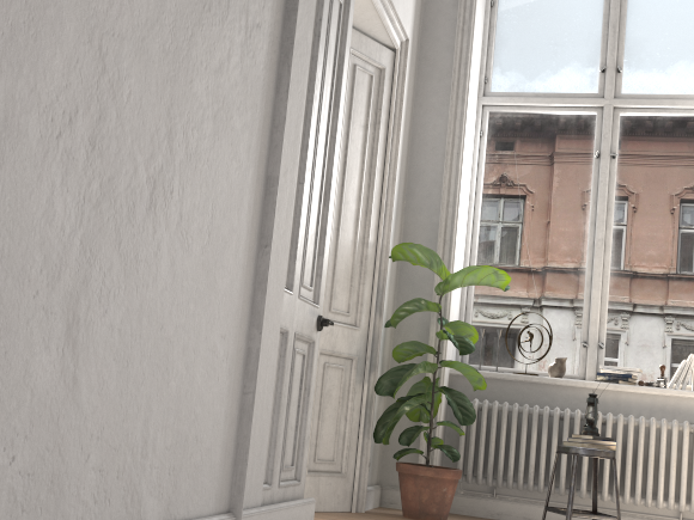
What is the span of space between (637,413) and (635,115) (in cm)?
204

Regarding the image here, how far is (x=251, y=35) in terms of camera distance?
12.9 feet

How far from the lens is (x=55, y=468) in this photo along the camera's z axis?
8.76 feet

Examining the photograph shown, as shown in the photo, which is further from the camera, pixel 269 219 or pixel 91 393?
pixel 269 219

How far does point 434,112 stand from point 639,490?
2.73 m

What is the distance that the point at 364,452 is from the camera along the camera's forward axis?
20.8ft

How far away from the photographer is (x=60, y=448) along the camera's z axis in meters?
2.69

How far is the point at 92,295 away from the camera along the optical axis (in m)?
2.81

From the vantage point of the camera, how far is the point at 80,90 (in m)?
2.67

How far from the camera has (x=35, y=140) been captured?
247cm

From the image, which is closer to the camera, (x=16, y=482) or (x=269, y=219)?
(x=16, y=482)

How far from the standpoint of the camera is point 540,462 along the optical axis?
6826 mm

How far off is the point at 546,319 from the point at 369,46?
7.13ft

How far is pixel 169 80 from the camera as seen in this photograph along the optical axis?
3219 mm

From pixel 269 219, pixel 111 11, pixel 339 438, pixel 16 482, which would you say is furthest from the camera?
pixel 339 438

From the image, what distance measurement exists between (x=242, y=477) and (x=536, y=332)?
3731mm

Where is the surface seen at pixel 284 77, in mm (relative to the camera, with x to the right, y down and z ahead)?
(-255, -742, 4288)

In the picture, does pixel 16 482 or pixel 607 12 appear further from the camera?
pixel 607 12

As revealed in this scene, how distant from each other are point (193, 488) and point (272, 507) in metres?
0.94

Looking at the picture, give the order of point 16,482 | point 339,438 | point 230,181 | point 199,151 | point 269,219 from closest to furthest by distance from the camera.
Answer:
point 16,482, point 199,151, point 230,181, point 269,219, point 339,438

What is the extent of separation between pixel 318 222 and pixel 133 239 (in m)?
2.21

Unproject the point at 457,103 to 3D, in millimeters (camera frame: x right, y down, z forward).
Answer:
(737, -1053, 7218)

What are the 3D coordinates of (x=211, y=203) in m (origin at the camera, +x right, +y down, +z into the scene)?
(-0.47, -0.19, 3.64)
